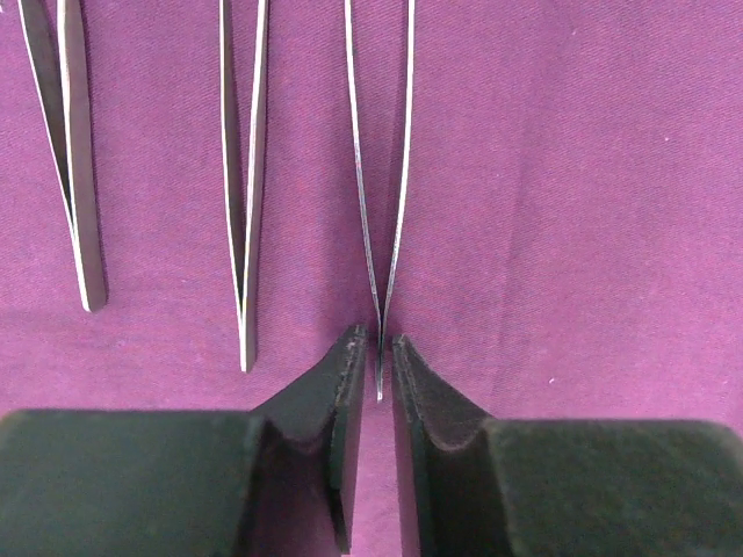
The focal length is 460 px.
In this wrist-cam shot, is the purple cloth located at (571, 267) on the left or the right side of the fingers? Reply in plain English.
Answer:
The purple cloth located at (571, 267) is positioned to the gripper's right.
How far must you still advance to be level with the purple cloth located at (571, 267)? Reply in plain English.
Answer:
The remaining forward travel before the fingers are even with the purple cloth located at (571, 267) is 0.5 inches.
